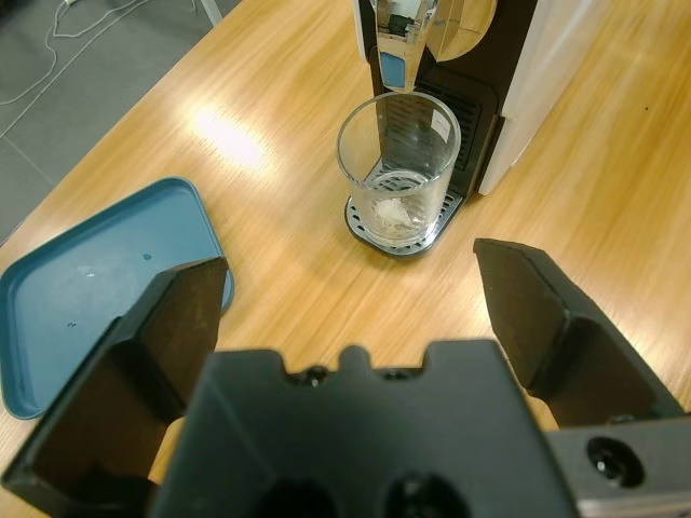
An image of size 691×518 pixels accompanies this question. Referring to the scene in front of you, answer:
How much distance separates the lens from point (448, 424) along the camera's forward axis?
0.151 ft

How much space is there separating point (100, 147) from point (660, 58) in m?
0.617

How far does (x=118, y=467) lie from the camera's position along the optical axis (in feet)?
0.220

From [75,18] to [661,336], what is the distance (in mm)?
3037

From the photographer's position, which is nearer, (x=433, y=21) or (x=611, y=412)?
(x=611, y=412)

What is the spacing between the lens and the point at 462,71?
16.9 cm

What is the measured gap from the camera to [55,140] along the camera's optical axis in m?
1.528

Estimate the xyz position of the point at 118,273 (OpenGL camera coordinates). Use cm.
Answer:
(-23.1, 0.6, -31.5)

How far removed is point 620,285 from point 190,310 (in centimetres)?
29.6

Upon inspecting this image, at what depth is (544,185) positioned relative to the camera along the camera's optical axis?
0.280 meters

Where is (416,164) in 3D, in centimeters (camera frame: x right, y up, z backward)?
(5.0, 9.0, -25.0)

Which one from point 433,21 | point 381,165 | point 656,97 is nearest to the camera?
point 433,21

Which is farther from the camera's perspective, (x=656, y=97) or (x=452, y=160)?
(x=656, y=97)

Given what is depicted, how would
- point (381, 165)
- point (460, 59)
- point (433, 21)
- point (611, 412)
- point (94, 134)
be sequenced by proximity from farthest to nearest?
point (94, 134), point (381, 165), point (460, 59), point (433, 21), point (611, 412)

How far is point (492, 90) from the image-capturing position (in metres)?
0.168

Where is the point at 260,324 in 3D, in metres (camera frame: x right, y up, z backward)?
(-0.080, -0.039, -0.279)

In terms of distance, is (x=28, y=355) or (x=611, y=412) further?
(x=28, y=355)

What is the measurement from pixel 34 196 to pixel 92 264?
166.3 cm

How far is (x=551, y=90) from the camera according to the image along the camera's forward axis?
0.234 metres

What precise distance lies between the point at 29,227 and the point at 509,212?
0.511m

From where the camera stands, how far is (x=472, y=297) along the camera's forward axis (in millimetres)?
259

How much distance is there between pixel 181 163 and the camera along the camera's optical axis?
0.352 meters

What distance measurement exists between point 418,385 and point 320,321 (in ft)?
0.738
